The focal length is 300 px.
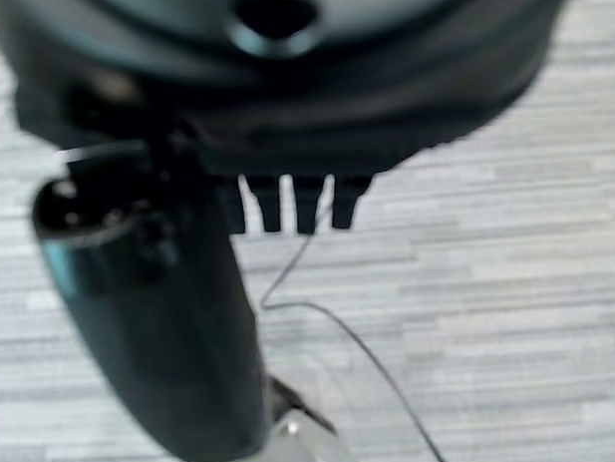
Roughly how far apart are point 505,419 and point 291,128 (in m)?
0.768

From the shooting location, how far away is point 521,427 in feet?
1.903

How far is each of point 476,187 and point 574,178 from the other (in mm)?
228

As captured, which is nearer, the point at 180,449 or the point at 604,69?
the point at 180,449

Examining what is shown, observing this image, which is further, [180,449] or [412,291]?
[412,291]

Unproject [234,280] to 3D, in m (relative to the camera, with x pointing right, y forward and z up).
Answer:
(-0.020, 0.083, -0.014)

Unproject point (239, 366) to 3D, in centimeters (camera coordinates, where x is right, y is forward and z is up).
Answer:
(-2.0, 8.7, -4.0)

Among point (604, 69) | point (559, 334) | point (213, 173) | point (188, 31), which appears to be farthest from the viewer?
point (604, 69)

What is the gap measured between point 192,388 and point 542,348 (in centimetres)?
77.7

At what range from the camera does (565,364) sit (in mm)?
608

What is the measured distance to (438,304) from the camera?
653mm

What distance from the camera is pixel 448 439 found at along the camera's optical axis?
57.8cm

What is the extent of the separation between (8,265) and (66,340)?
25.4cm

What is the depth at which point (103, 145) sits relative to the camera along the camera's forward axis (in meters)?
0.061

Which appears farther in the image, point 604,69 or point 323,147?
point 604,69

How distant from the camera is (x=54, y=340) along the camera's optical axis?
2.161 ft

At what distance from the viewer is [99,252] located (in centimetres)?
6.0

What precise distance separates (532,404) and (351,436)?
369 mm

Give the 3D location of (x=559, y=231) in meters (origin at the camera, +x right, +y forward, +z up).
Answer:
(0.571, 0.684, 0.000)

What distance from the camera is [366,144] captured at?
61 mm

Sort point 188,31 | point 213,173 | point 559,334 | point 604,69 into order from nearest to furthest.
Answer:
point 188,31, point 213,173, point 559,334, point 604,69

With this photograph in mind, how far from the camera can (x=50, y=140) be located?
6.1cm

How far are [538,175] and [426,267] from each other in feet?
1.168
